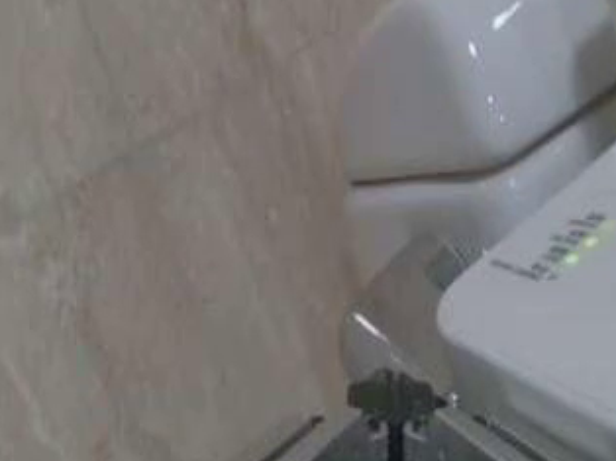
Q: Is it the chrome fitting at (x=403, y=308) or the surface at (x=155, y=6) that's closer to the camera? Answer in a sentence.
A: The chrome fitting at (x=403, y=308) is closer.
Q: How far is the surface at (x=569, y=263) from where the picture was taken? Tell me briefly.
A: About 16.9 cm from the camera.
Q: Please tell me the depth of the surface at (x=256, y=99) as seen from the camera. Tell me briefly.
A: 38.6 cm from the camera.
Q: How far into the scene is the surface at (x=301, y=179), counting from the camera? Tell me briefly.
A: 39.3 cm.
